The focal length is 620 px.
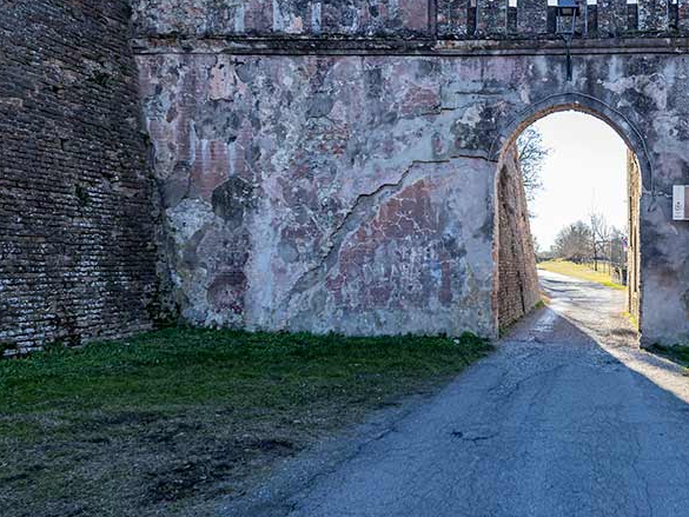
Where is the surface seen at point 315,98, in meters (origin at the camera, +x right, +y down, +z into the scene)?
(-0.53, -3.21, 12.59)

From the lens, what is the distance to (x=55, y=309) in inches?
439

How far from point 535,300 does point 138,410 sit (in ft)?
48.7

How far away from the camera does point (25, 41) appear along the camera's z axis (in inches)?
435

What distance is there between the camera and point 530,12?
11428 mm

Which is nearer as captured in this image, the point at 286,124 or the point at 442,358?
the point at 442,358

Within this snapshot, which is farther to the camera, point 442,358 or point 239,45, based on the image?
point 239,45

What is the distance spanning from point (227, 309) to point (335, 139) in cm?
402

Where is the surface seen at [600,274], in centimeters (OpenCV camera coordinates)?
(1811, 118, 4171)

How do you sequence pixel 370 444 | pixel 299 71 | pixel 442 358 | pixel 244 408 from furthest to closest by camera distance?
1. pixel 299 71
2. pixel 442 358
3. pixel 244 408
4. pixel 370 444

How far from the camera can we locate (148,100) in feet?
44.0

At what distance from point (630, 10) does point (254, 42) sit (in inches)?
291

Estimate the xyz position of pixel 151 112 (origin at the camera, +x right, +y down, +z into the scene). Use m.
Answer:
(-3.80, -2.99, 13.40)

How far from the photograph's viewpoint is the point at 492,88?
38.2 ft

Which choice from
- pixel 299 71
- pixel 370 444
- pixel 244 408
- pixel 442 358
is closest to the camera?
pixel 370 444

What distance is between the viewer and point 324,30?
1250 cm

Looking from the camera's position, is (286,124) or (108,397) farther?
(286,124)

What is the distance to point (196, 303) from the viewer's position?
13.3 m

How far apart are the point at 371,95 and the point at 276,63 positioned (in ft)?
6.84

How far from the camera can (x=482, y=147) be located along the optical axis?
11.7 m

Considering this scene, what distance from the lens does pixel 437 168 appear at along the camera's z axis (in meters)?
11.9

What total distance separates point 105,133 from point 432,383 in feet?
26.0

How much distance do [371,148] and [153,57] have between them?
192 inches
